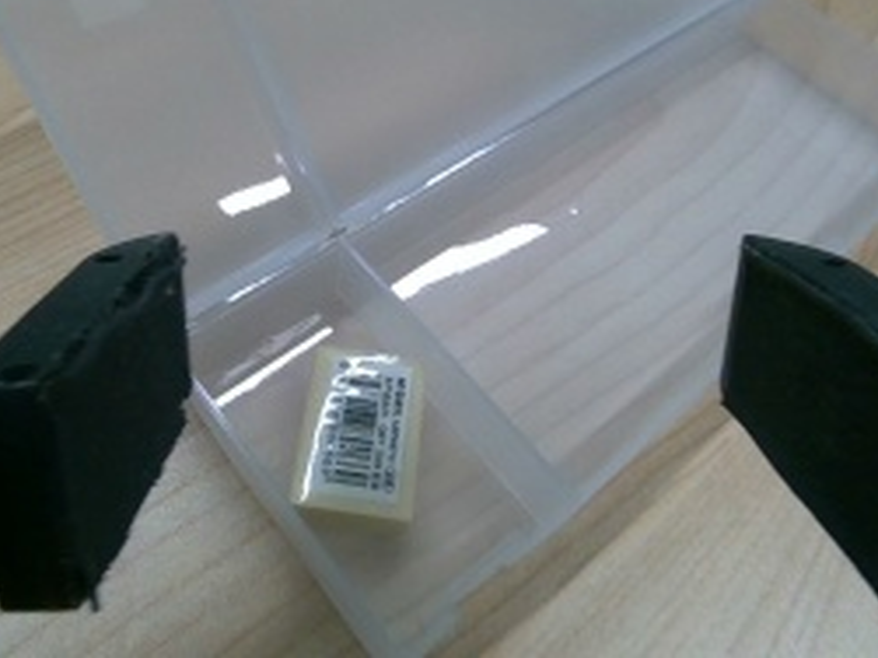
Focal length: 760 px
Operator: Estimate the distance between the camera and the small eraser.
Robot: 147 mm
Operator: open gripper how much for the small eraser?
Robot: 22 mm
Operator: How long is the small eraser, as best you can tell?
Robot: 32 mm
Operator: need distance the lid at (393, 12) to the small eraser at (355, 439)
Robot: 91 mm
